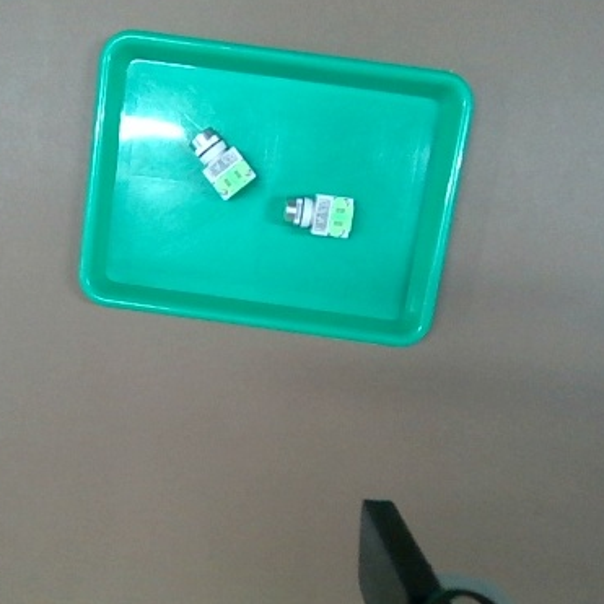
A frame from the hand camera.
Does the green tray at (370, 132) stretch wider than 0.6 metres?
no

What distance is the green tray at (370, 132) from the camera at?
The camera is 0.591 metres from the green tray at (370, 132).

